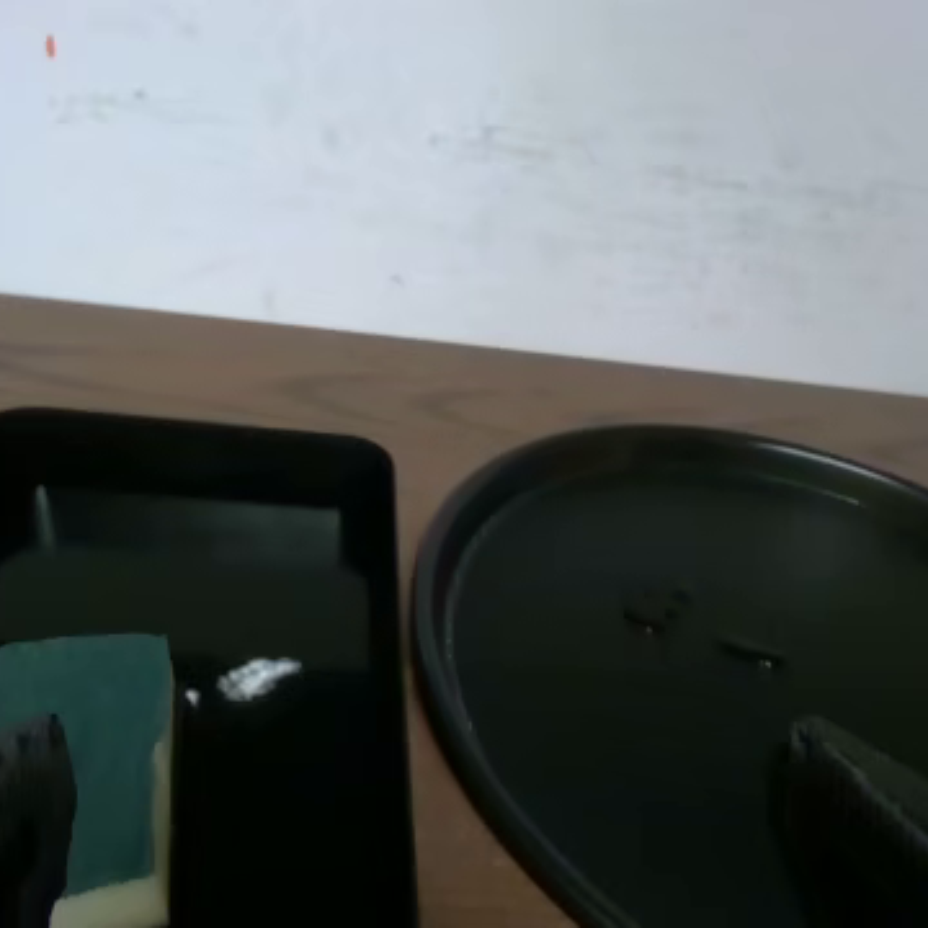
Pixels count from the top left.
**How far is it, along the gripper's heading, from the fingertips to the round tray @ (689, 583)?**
~26.8 cm.

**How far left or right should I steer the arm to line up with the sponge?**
Left: 10.5 cm.

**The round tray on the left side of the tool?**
No.

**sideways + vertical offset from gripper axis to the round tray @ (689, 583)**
Right: 12.9 cm, down: 15.7 cm.

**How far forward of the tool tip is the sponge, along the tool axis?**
~13.8 cm.

